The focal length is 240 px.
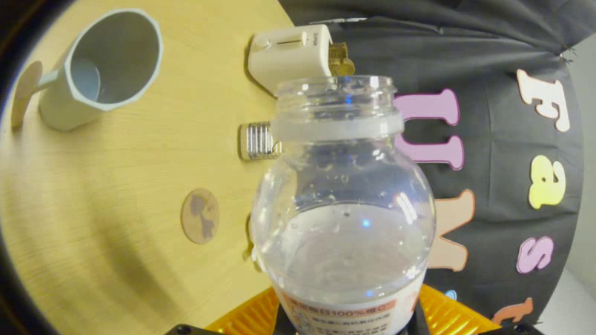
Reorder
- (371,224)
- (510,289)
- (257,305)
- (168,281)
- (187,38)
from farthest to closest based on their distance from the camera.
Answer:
(510,289) > (187,38) > (168,281) > (257,305) > (371,224)

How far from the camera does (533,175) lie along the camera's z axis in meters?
0.626

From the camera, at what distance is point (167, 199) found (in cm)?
26.1

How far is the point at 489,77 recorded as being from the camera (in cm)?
68.9

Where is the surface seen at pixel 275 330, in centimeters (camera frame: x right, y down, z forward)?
(-1.5, 8.0, 8.4)

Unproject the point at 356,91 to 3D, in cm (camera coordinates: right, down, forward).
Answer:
(1.6, -2.6, 6.7)

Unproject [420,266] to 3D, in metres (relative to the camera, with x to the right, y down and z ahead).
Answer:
(0.040, 0.039, 0.068)

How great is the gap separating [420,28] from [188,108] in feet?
3.157

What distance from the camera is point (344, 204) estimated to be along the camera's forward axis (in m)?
0.068

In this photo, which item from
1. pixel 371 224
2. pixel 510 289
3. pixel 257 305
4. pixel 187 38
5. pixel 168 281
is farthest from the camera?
pixel 510 289

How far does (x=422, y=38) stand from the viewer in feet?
2.514

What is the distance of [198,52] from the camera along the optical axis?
316 millimetres

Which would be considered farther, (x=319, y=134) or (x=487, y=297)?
(x=487, y=297)

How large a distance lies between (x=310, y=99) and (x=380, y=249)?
0.056m

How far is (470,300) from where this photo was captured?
26.11 inches

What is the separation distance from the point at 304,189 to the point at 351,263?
0.030m

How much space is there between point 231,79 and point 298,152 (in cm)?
40.4

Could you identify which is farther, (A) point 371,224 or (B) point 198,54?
(B) point 198,54

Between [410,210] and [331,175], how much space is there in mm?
28

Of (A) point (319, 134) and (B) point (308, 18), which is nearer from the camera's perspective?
(A) point (319, 134)

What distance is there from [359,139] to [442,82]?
36.13 inches

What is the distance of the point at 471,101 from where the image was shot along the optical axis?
707mm

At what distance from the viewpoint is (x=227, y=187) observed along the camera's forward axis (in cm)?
39.7
